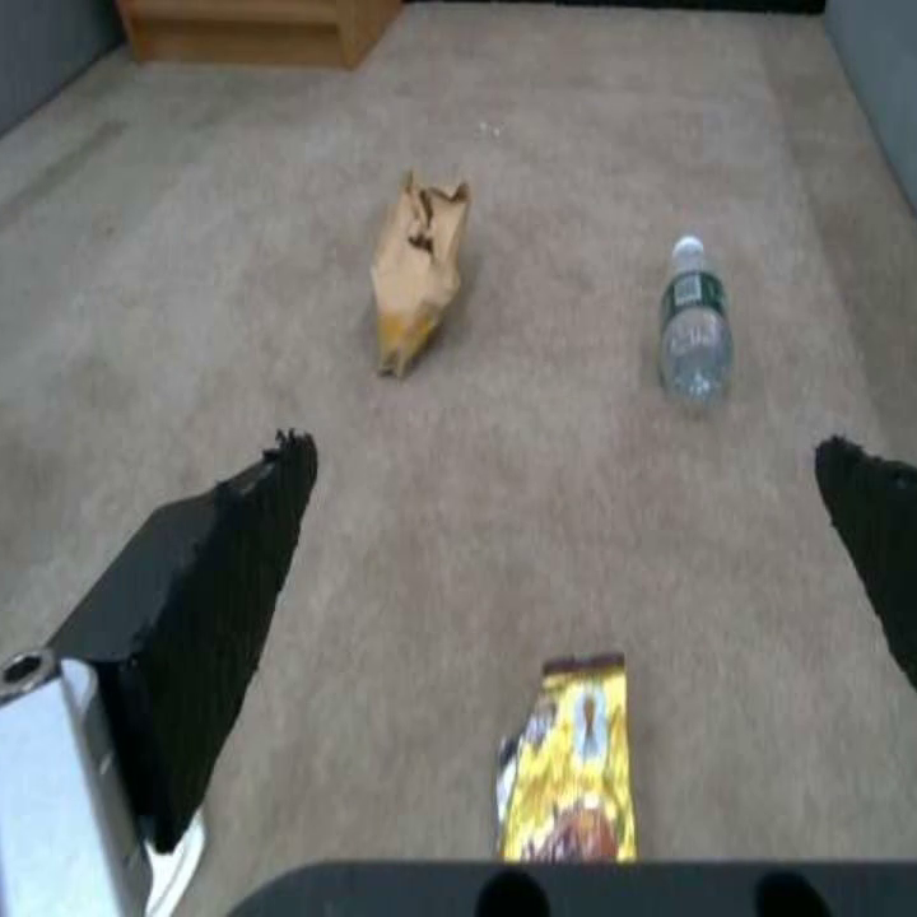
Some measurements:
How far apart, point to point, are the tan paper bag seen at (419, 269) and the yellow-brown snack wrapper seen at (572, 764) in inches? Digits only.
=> 14.4
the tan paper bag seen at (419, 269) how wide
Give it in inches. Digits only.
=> 3.2
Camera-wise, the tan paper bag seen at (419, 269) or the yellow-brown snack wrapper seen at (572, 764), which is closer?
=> yellow-brown snack wrapper
